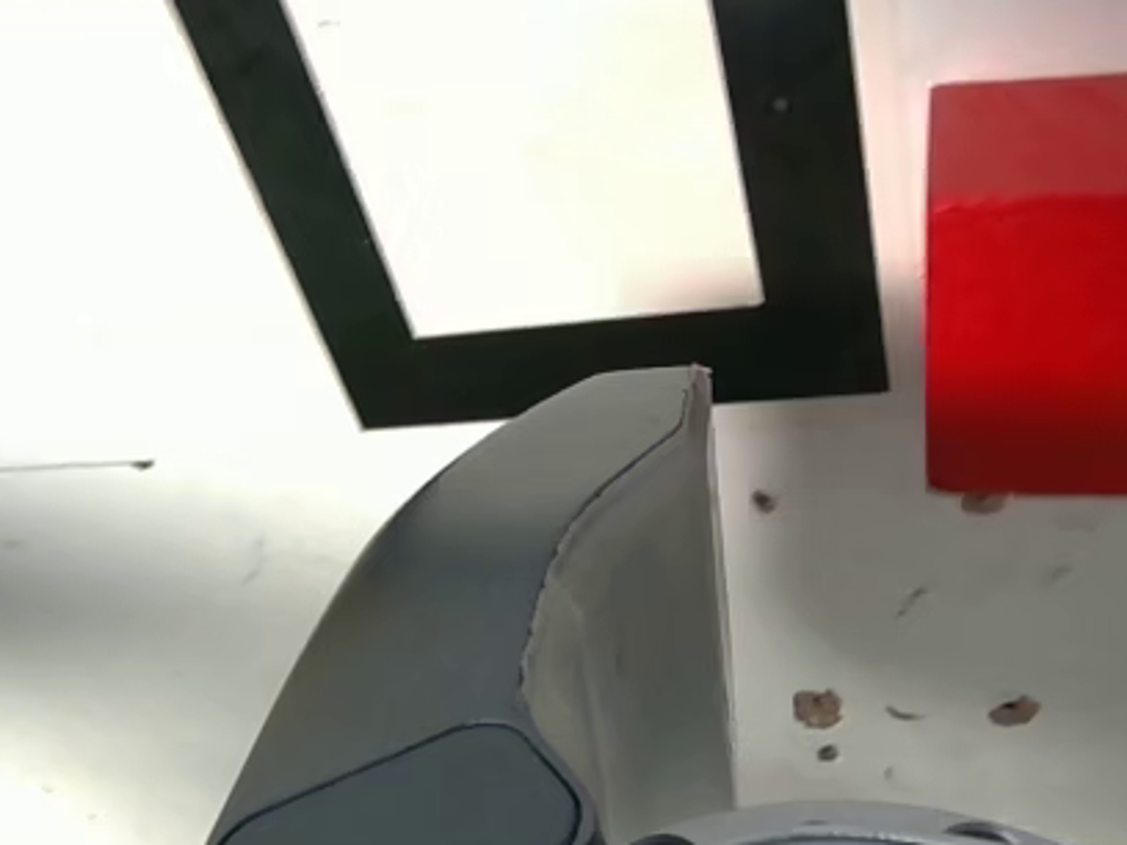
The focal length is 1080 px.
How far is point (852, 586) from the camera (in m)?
0.203
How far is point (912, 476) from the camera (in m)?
0.186
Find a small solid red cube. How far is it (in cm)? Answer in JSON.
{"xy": [1125, 222], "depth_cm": 10.9}
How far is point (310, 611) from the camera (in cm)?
23.6
